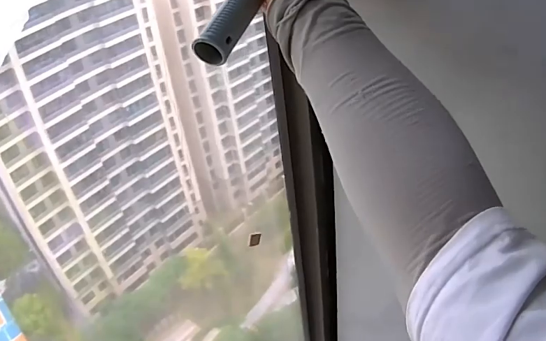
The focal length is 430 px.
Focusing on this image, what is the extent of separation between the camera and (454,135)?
0.238m

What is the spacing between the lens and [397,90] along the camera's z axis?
0.831 feet

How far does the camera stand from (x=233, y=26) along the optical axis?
316mm

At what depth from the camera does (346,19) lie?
0.282 meters
